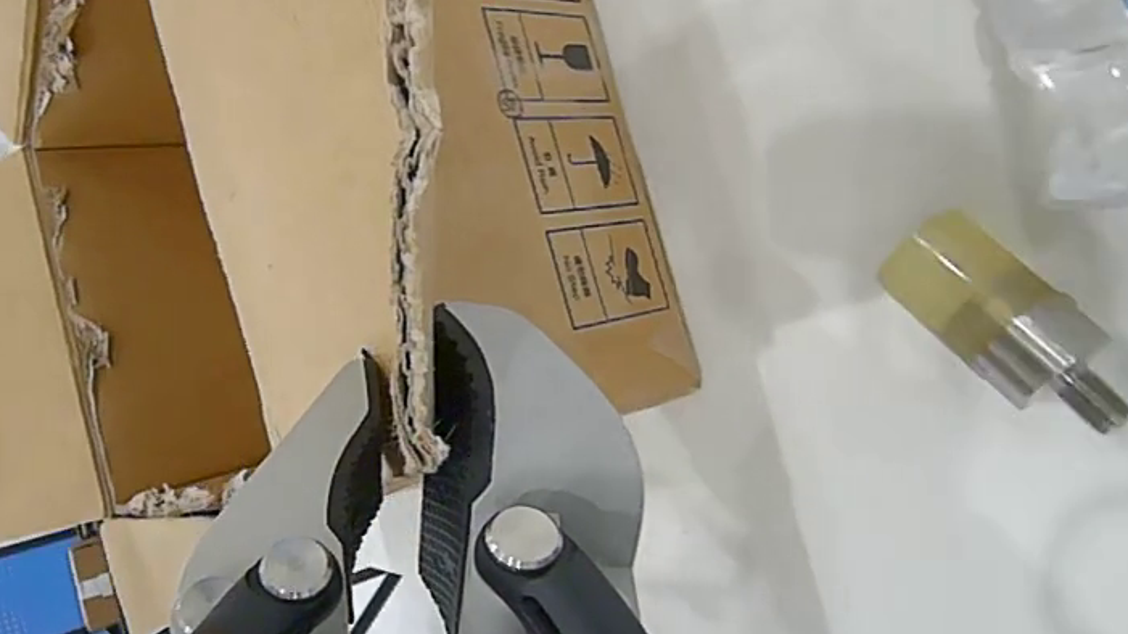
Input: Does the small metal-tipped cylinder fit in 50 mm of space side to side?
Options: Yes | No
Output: Yes
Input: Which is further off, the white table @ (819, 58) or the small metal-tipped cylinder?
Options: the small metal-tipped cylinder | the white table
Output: the white table
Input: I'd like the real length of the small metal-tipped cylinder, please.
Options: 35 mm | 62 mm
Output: 62 mm
